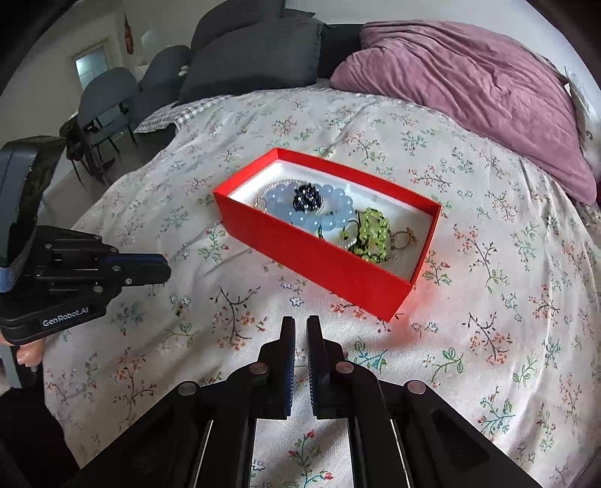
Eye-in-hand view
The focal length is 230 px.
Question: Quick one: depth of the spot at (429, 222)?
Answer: 17.0 cm.

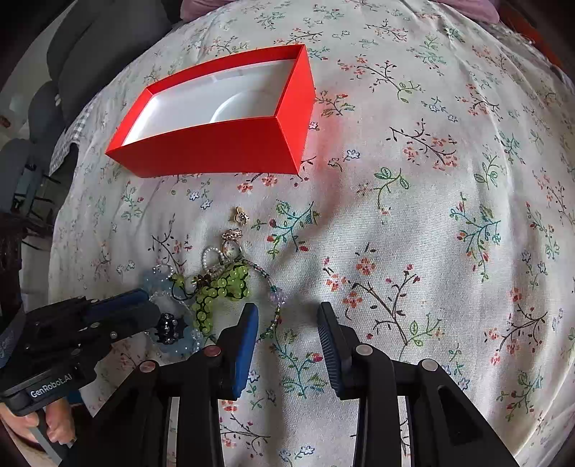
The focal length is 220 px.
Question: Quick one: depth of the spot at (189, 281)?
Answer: 14.9 cm.

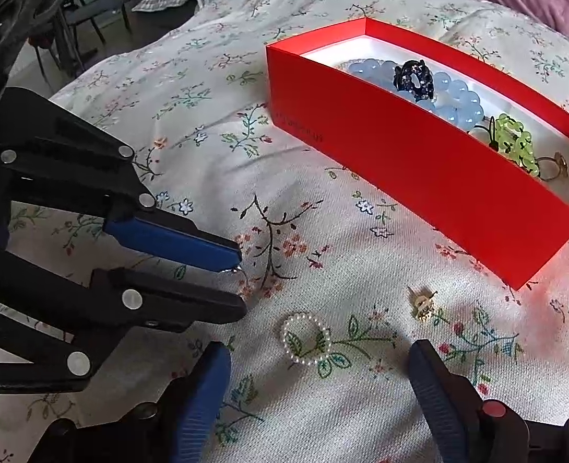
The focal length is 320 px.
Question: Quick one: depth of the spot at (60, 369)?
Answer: 6.5 cm.

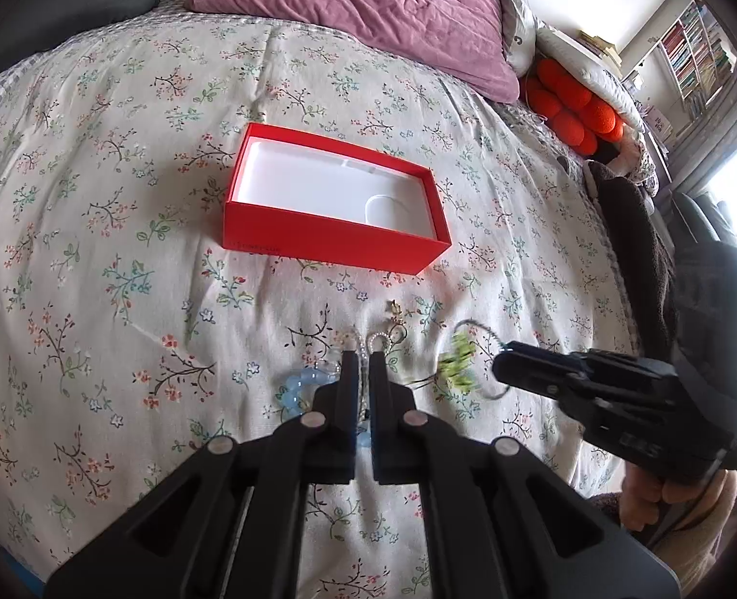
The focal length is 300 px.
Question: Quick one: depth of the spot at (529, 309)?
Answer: 33.3 cm.

